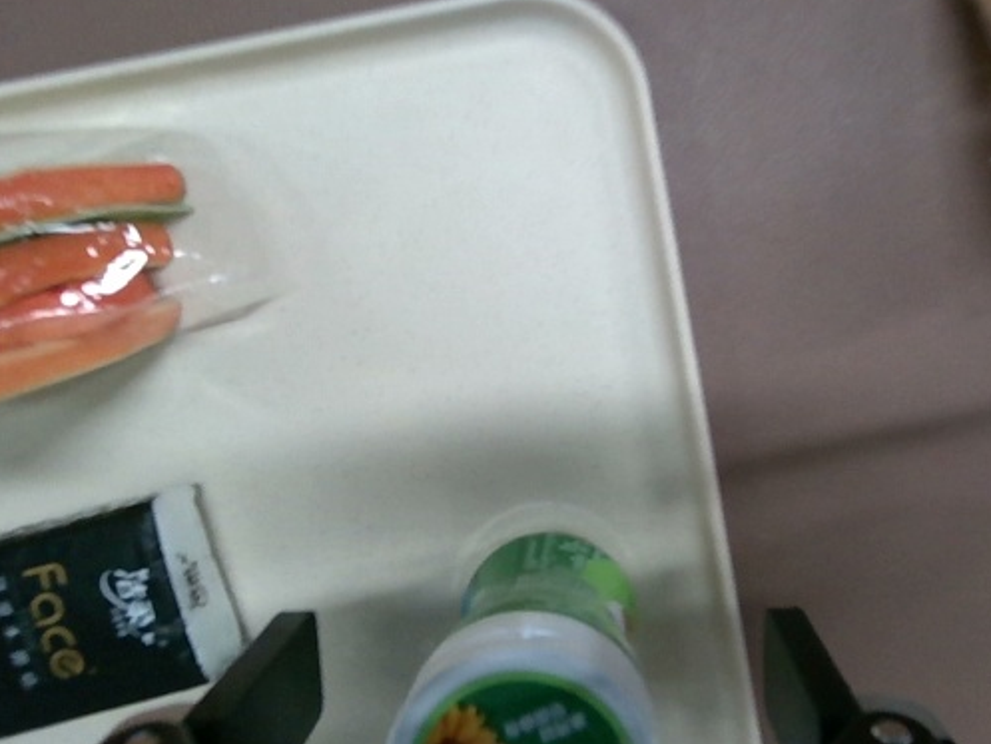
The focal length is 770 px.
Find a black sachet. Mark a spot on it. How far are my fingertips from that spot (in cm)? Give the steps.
Where the fingertips would meet: pixel (548, 618), depth ≈ 15.5 cm
Black sachet: pixel (80, 617), depth ≈ 20.4 cm
Ahead = object depth − fingertip depth = 20.4 − 15.5 = 4.9 cm
Right of the fingertips ≈ -12.9 cm
Down from the fingertips ≈ 1.7 cm
Distance = √(ahead² + right² + down²) = √(4.9² + (-12.9)² + 1.7²) = 13.9 cm
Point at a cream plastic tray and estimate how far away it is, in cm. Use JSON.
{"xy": [449, 234], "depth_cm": 22.5}
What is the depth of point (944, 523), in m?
0.232
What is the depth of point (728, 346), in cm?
22.9
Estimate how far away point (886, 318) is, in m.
0.227
